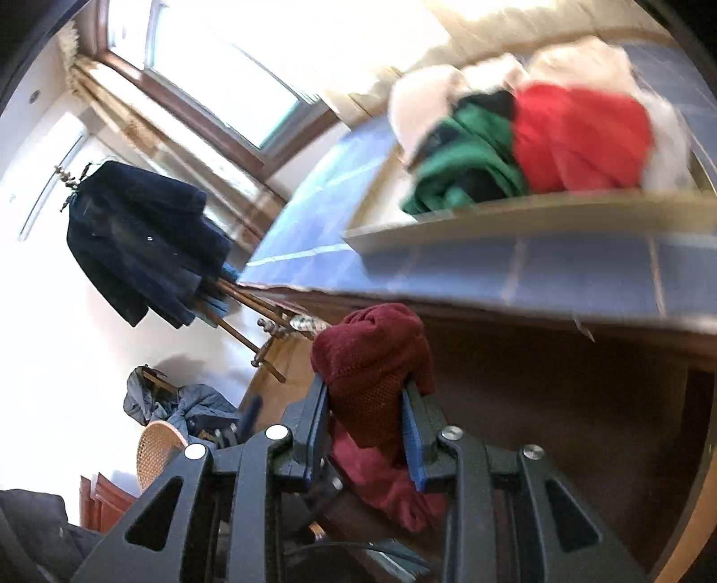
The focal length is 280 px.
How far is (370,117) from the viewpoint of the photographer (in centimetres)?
67.6

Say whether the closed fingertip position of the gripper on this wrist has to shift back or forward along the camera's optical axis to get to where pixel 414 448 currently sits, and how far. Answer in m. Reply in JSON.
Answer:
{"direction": "back", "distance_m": 0.051}

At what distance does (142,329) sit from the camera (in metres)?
1.27

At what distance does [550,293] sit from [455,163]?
0.10 m

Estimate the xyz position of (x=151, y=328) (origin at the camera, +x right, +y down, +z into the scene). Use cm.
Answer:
(-127.6, 12.0, 130.5)

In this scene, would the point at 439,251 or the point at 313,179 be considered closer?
the point at 439,251

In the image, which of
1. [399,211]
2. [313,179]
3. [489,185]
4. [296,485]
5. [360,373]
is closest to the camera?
[296,485]

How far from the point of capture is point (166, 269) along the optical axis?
988 mm

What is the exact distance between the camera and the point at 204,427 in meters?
1.19

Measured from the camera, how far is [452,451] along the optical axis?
0.07 m

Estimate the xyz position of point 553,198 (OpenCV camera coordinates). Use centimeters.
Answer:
(10.1, -5.8, 11.2)

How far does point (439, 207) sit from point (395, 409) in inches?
5.52

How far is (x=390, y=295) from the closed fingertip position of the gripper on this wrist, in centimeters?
9.4

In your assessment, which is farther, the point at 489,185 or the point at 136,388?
the point at 136,388

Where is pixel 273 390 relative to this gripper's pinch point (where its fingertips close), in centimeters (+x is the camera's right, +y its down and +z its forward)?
(-58.0, 49.0, 153.8)

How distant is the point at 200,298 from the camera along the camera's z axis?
125.6cm

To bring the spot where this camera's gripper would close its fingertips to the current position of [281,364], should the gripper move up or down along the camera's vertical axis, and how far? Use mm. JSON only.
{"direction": "down", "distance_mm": 332}

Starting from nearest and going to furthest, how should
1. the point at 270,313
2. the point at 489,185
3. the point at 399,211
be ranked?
the point at 489,185 → the point at 399,211 → the point at 270,313

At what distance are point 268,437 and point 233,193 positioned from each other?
1.55m

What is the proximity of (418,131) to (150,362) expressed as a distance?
1.81 meters

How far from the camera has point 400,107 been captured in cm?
23.9

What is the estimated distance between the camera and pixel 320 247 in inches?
13.88

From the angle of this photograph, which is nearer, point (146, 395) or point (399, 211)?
point (399, 211)

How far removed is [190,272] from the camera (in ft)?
3.47

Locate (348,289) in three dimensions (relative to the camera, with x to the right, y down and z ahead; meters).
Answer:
(-0.013, -0.018, 0.251)

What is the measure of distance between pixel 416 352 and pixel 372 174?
345 mm

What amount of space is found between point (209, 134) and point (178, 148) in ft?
0.62
